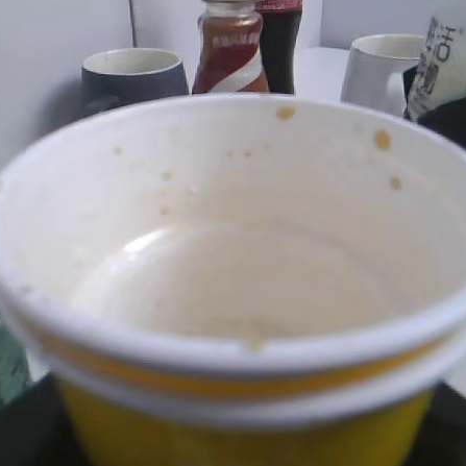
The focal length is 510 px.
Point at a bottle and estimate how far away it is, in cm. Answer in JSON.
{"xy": [229, 67], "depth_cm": 29.9}
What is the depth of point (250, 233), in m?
0.11
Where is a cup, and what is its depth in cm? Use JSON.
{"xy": [120, 77], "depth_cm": 37.8}
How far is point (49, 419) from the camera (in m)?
0.07
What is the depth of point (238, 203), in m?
0.11
